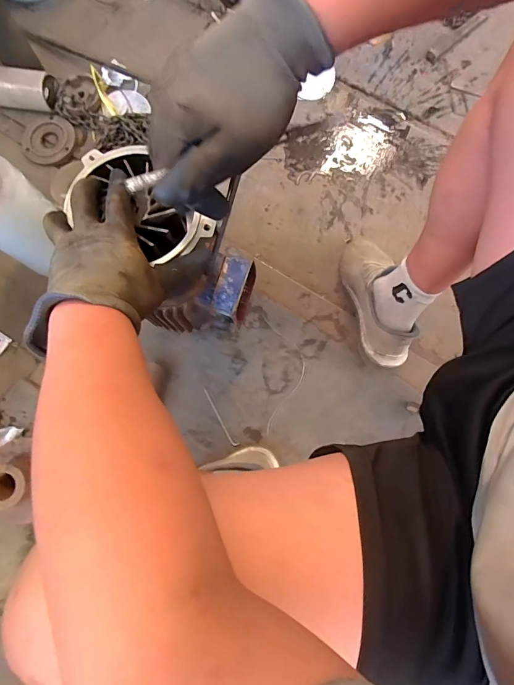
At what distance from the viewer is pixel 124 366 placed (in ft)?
0.910

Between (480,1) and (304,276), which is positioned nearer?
(480,1)

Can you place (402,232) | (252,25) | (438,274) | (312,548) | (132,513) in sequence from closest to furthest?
(132,513) < (252,25) < (312,548) < (438,274) < (402,232)

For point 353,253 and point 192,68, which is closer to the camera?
point 192,68

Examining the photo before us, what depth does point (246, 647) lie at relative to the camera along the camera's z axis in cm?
13.9

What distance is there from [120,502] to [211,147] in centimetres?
21.7

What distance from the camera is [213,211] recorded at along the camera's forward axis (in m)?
0.308

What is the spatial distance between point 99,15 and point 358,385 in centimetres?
124.4

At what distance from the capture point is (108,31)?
1085mm

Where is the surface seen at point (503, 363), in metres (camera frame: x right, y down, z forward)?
(0.251, 0.022, 0.381)

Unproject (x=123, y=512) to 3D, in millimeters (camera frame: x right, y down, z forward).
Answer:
(-61, 77, 170)

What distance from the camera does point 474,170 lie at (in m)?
0.473

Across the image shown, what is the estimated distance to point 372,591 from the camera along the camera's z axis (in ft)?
0.915

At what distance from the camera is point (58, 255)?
36.8 cm

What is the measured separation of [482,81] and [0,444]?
1452 mm

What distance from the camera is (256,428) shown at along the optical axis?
2.582ft

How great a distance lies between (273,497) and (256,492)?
0.015 meters

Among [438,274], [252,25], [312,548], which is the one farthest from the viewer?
[438,274]

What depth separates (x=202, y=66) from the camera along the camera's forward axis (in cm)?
23.2

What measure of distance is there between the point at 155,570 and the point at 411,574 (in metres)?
0.224

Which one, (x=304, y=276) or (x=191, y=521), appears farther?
(x=304, y=276)

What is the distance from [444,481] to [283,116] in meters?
0.333

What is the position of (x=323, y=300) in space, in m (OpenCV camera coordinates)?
(0.150, -0.096, 0.850)
